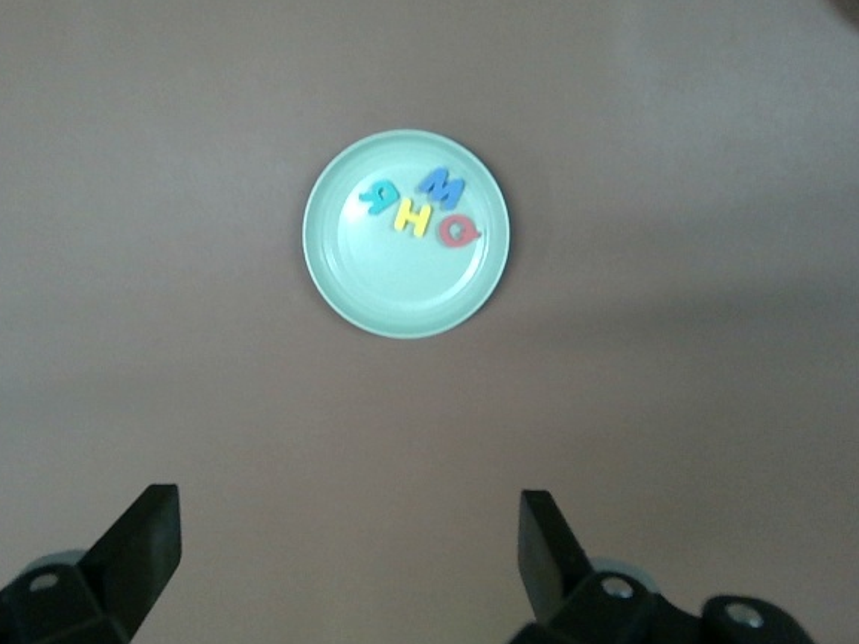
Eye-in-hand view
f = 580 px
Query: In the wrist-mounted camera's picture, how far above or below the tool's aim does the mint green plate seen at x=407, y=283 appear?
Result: 0.043 m up
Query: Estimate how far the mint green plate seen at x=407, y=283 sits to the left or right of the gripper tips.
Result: 0.030 m to the right
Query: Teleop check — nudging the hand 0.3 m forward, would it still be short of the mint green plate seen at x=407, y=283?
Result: yes
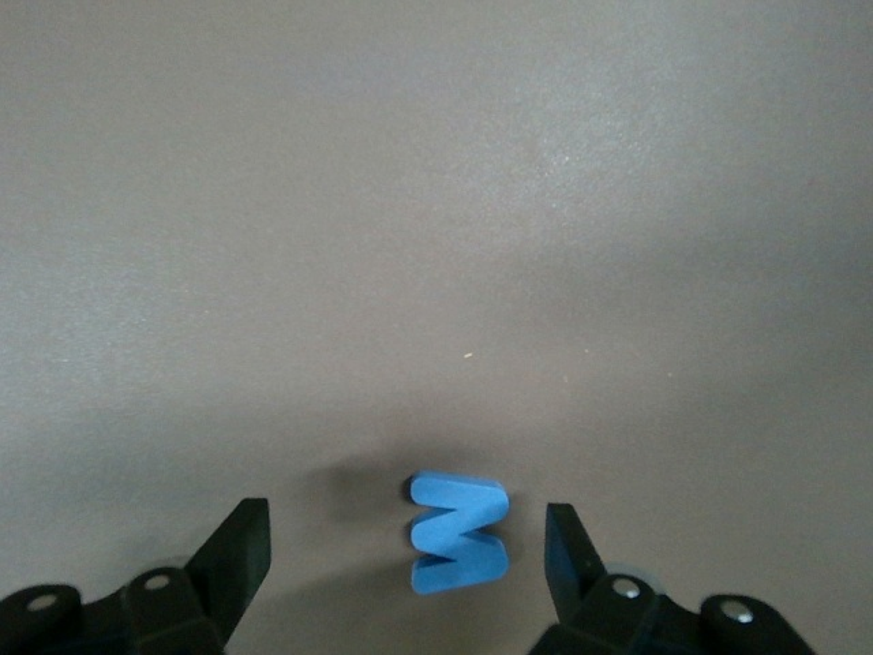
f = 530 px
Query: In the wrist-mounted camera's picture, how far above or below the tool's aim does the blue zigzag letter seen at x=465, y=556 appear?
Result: 0.009 m down
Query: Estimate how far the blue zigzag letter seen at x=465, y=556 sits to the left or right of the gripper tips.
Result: 0.018 m to the right
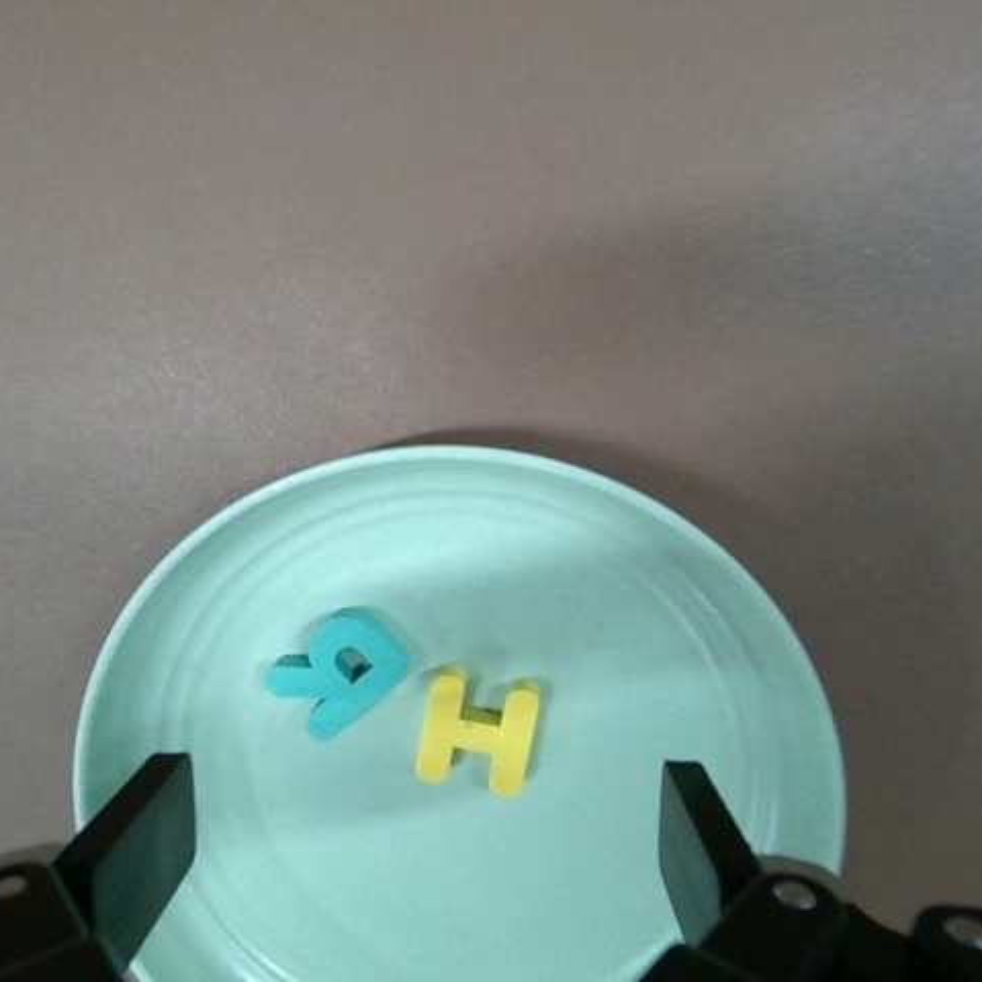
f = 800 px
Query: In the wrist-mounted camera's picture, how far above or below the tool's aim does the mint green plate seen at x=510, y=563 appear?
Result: 0.041 m up
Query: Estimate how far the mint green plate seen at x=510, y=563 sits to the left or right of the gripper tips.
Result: 0.019 m to the right
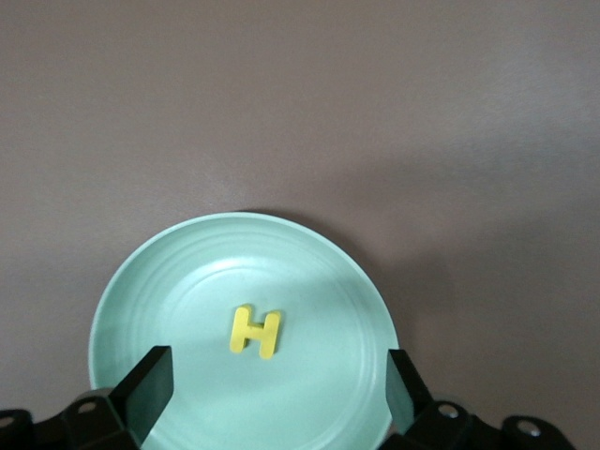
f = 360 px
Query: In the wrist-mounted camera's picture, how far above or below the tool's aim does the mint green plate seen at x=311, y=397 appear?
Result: 0.060 m down
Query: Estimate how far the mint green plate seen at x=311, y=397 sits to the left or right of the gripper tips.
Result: 0.016 m to the right
